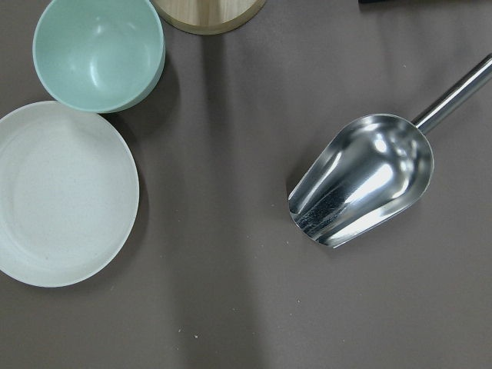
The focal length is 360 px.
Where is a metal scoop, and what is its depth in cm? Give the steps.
Pixel: (361, 181)
Endpoints: (379, 114), (423, 193)
Span in the image = √((423 − 379)² + (193 − 114)²) = 90 px
Physical span ≈ 8.5 cm
Depth = focal length × physical span / span in the image = 360 × 8.5 / 90 = 34.0 cm
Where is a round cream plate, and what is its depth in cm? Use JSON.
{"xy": [62, 193], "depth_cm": 40.3}
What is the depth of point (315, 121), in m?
0.382
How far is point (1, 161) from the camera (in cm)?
40.1
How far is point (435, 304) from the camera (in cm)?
36.5
